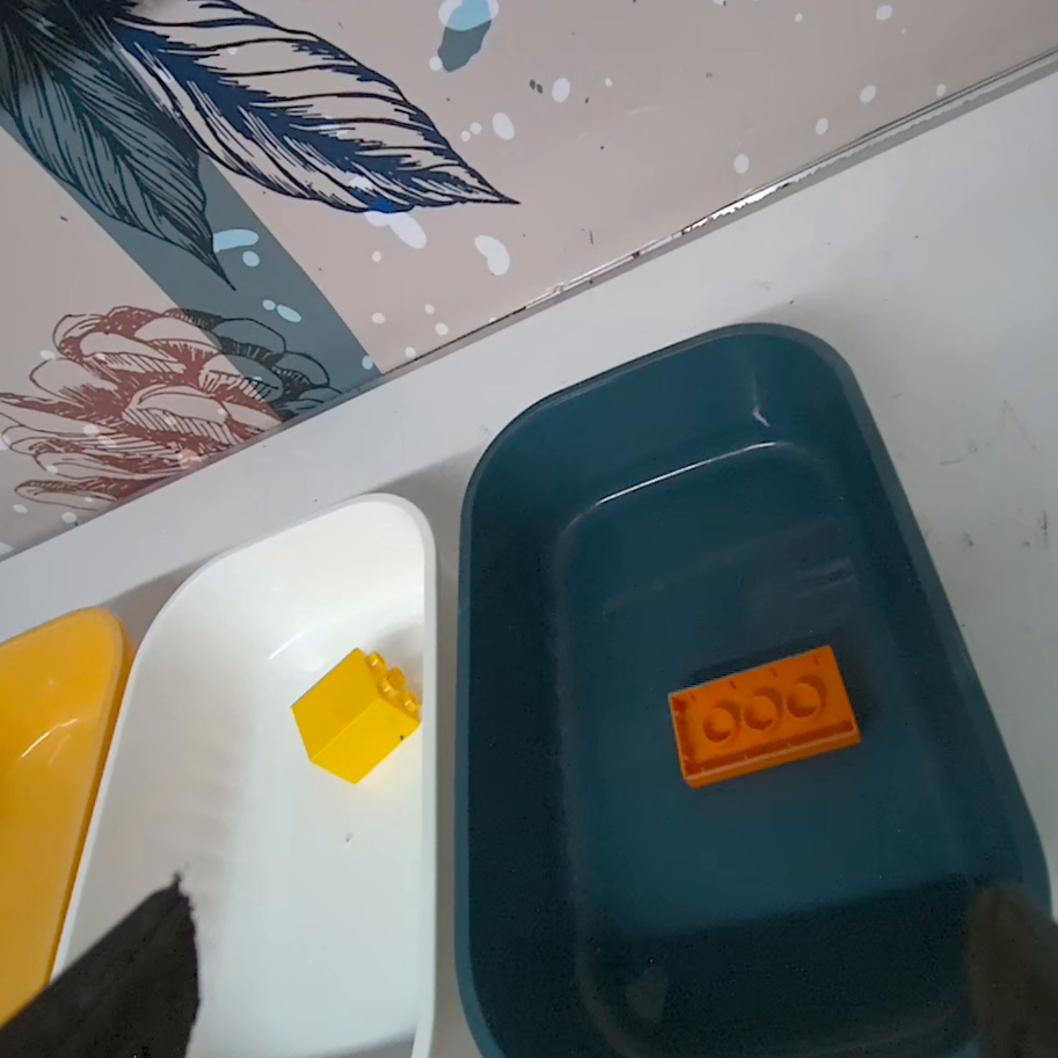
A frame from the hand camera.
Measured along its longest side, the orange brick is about 6.3 cm.
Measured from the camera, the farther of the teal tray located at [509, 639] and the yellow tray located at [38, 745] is the yellow tray.
